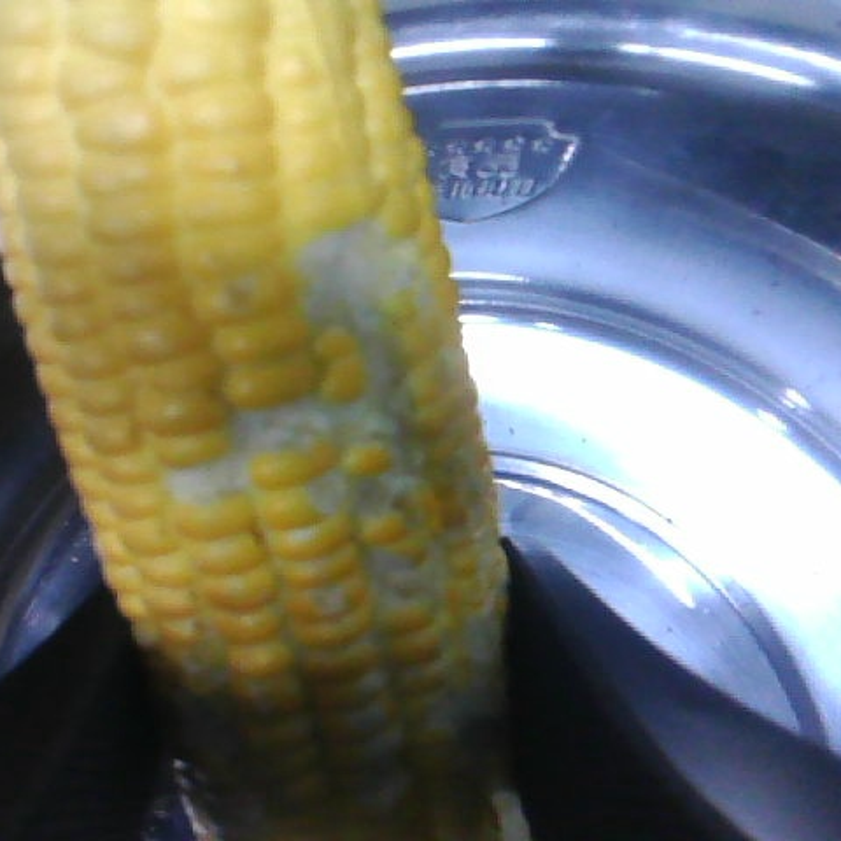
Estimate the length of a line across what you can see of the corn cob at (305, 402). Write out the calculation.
Physical span ~ 4.0 cm
Endpoints: (67, 458), (464, 365)
Span in the image = sqrt((464 - 67)**2 + (458 - 365)**2) = 408 px
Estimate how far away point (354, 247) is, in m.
0.075
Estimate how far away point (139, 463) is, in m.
0.080
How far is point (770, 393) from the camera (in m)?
0.156
